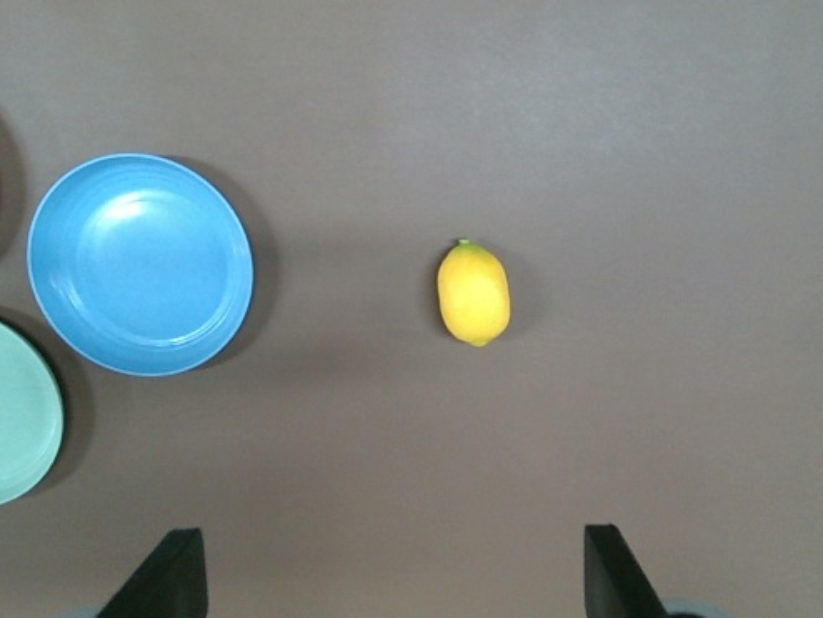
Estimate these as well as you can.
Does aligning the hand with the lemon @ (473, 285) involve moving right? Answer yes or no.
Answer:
Yes
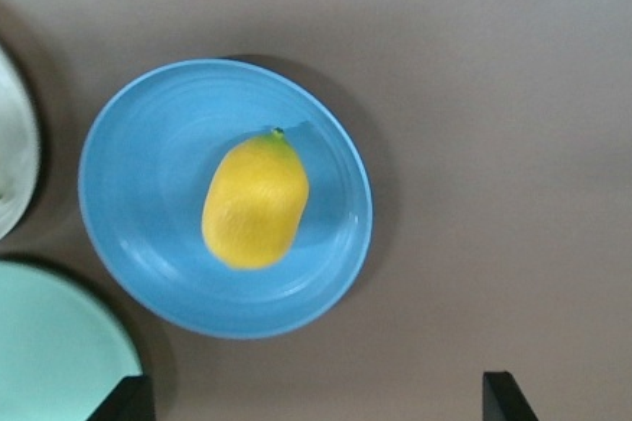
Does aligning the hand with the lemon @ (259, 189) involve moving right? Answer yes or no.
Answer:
No
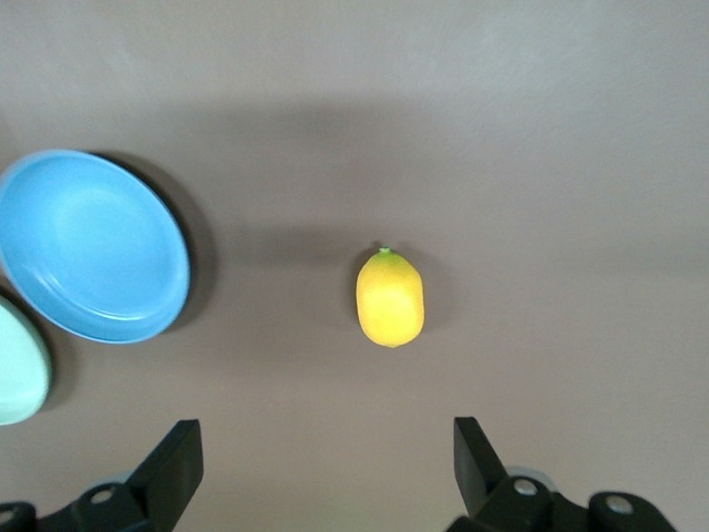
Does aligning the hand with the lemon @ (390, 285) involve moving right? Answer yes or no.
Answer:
Yes
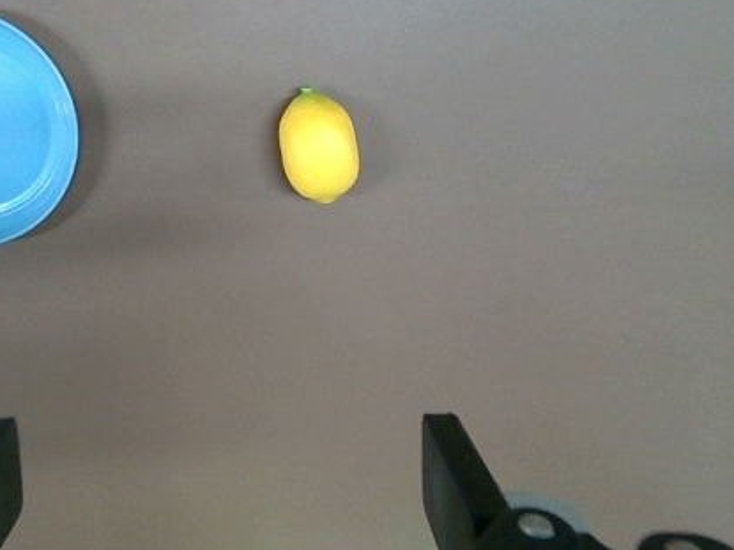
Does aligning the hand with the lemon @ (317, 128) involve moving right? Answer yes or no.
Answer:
Yes
